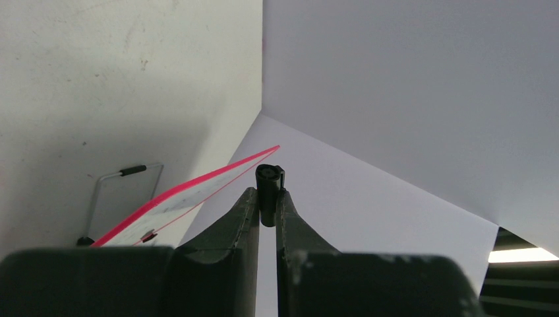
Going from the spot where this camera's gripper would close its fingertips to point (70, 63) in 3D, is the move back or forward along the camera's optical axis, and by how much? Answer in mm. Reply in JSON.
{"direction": "forward", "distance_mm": 136}

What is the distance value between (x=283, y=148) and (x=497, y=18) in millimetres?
698

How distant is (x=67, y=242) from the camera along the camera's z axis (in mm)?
397

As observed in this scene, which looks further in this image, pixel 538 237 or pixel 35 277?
pixel 538 237

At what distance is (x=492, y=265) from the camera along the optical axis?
2.418m

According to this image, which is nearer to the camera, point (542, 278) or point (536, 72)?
point (536, 72)

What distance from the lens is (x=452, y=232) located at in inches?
38.16

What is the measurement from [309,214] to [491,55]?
644 millimetres

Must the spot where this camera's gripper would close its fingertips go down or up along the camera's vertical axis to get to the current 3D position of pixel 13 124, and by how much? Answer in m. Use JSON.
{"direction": "up", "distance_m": 0.052}

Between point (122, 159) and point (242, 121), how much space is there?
50.0 centimetres

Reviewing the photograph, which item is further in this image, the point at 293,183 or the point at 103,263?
the point at 293,183

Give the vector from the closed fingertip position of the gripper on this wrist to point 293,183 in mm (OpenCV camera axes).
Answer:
(60, 57, 851)

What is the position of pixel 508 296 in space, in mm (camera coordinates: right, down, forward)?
(1741, 1009, 2128)

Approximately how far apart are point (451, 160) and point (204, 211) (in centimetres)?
76.4

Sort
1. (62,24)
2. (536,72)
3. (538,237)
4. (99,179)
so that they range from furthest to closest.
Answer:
(538,237), (536,72), (99,179), (62,24)

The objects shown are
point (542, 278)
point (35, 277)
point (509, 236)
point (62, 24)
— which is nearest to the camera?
point (35, 277)

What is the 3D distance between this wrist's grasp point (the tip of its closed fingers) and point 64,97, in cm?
27.7

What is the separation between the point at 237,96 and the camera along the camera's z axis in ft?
2.532

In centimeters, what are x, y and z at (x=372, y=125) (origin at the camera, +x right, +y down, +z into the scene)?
(28.2, -11.1, 85.4)

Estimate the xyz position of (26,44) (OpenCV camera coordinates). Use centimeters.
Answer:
(-21.6, -10.1, 24.3)

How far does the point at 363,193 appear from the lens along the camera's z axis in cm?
100.3

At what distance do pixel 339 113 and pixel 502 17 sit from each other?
453 millimetres

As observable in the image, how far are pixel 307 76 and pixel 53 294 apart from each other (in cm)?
82.9

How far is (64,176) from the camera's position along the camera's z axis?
0.342m

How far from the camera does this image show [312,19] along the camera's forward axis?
2.122 feet

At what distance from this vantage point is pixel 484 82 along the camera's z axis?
580mm

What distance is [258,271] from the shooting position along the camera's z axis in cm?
11.5
